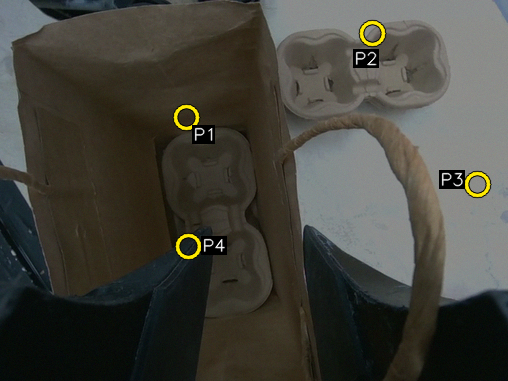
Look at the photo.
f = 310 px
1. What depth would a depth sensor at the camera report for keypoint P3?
~442 millimeters
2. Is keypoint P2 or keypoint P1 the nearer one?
Keypoint P1
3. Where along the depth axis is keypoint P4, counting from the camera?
~115 millimeters
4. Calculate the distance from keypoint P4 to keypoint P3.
~472 millimeters
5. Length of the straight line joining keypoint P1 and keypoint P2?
~249 millimeters
